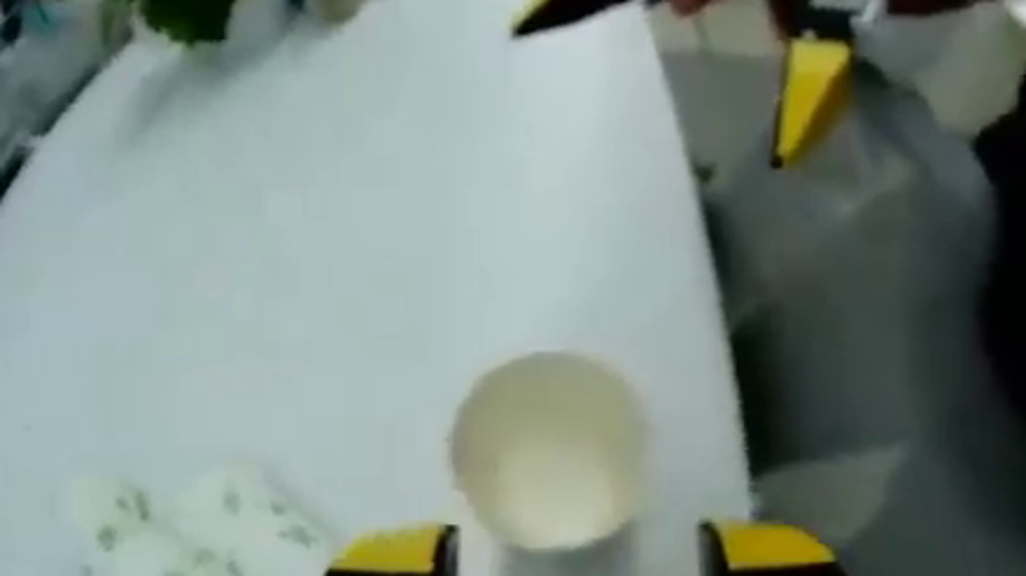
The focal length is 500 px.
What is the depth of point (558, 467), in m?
0.157
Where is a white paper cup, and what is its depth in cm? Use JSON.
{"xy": [549, 430], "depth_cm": 16.3}
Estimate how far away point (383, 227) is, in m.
0.348
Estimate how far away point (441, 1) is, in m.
0.580
